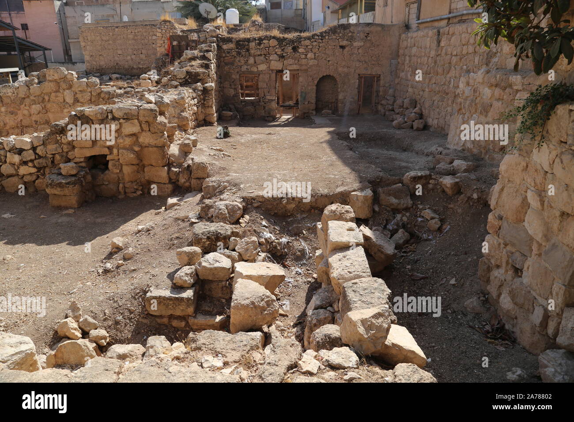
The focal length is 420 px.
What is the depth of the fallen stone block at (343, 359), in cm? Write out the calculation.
Edges: (321, 360), (358, 356)
Actual size ≈ 29.4 cm
Size in pixels = √((358 − 321)² + (360 − 356)²) = 37 px
Depth = focal length × actual size / size in pixels = 420 × 29.4 / 37 = 333.7 cm
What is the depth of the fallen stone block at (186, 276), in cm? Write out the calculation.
Edges: (173, 277), (197, 277)
Actual size ≈ 30.0 cm
Size in pixels = 197 − 173 = 24 px
Depth = focal length × actual size / size in pixels = 420 × 30.0 / 24 = 525.0 cm
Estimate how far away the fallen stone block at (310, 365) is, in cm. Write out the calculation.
Edges: (298, 361), (319, 368)
Actual size ≈ 17.6 cm
Size in pixels = √((319 − 298)² + (368 − 361)²) = 22 px
Depth = focal length × actual size / size in pixels = 420 × 17.6 / 22 = 336.0 cm
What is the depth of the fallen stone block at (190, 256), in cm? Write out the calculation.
Edges: (176, 256), (202, 256)
Actual size ≈ 34.6 cm
Size in pixels = 202 − 176 = 26 px
Depth = focal length × actual size / size in pixels = 420 × 34.6 / 26 = 558.9 cm
